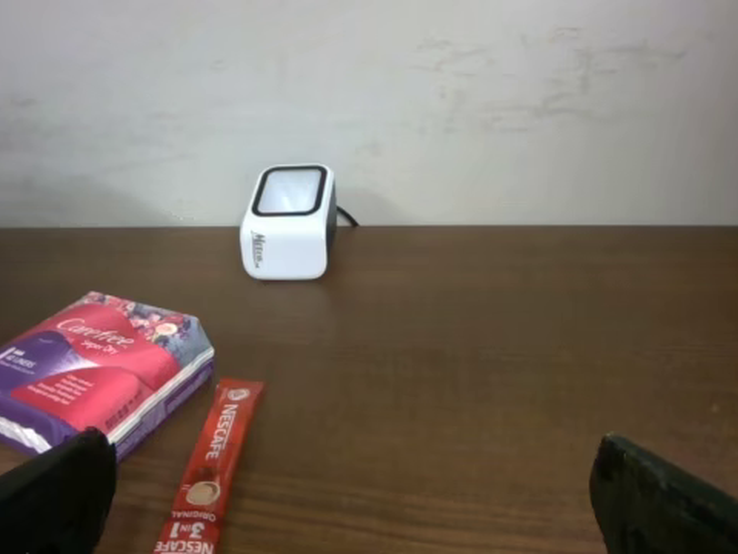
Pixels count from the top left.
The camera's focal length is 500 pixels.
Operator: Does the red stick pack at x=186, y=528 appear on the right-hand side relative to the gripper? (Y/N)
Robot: N
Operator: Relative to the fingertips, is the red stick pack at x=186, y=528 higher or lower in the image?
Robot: lower
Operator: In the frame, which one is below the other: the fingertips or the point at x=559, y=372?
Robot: the fingertips
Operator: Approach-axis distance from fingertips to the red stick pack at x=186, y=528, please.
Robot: 4.6 in
